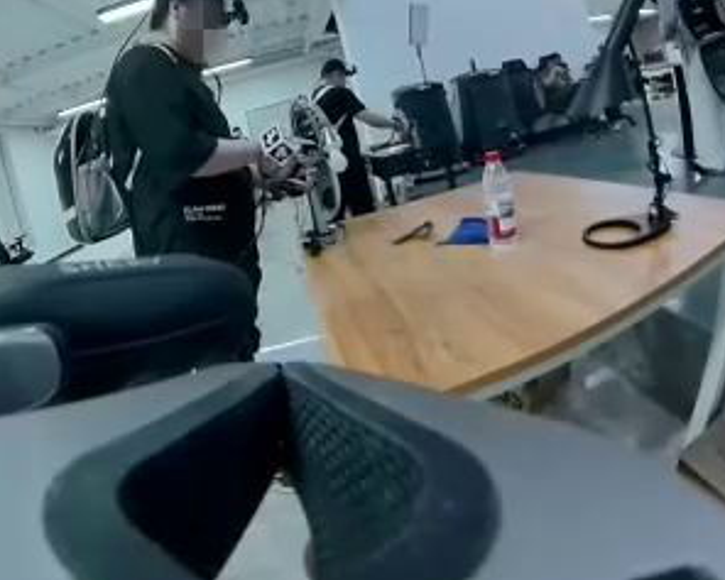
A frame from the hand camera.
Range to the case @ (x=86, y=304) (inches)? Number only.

4.5

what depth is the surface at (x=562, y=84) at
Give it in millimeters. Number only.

4362

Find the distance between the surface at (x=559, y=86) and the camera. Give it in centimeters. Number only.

437.4

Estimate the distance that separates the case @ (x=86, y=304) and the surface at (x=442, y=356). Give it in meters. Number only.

0.535

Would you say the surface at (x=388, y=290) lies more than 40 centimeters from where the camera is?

yes

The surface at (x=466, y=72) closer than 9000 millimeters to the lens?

yes

